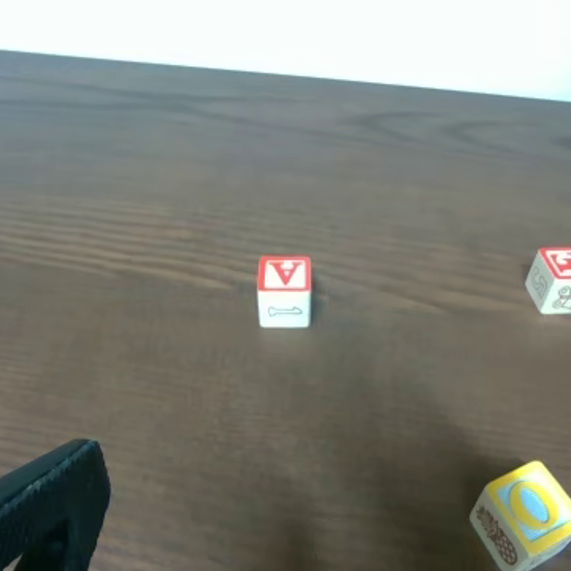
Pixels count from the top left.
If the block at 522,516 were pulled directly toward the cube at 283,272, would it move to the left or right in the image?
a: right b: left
b: left
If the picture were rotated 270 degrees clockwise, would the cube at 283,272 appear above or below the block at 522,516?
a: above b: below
b: below
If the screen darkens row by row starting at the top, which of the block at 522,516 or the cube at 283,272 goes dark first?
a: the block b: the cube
b: the cube
